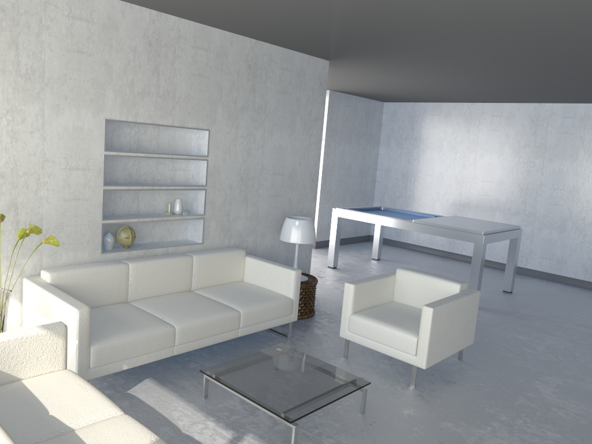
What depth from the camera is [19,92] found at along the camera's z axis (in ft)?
10.6

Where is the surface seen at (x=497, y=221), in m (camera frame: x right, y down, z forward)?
(3.07, -0.01, 7.82)

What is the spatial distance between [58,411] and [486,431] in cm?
238

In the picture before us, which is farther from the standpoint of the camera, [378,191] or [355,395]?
[378,191]

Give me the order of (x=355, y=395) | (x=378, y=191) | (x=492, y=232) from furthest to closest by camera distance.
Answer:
1. (x=378, y=191)
2. (x=492, y=232)
3. (x=355, y=395)

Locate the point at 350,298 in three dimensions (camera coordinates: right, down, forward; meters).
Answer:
(0.42, 0.58, 3.91)

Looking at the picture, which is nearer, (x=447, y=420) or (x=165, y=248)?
(x=447, y=420)

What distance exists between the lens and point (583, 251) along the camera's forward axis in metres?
7.04

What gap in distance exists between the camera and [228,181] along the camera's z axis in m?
4.58

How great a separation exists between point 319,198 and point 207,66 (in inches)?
165

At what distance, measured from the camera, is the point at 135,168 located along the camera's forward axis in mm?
4125

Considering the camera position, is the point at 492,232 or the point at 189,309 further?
the point at 492,232

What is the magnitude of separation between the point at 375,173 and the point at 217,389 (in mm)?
6501

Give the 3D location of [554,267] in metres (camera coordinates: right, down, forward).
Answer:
(3.68, 0.65, 7.30)

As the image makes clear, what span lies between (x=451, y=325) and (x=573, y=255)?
14.3ft

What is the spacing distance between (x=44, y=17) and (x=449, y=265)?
6.35m

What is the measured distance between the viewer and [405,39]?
406 cm

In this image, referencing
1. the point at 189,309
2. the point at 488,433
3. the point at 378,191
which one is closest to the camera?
the point at 488,433

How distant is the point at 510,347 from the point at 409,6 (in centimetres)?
305

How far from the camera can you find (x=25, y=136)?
3280 mm

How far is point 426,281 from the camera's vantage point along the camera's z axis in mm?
4115

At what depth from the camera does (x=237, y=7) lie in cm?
353

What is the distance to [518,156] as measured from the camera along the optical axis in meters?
7.56
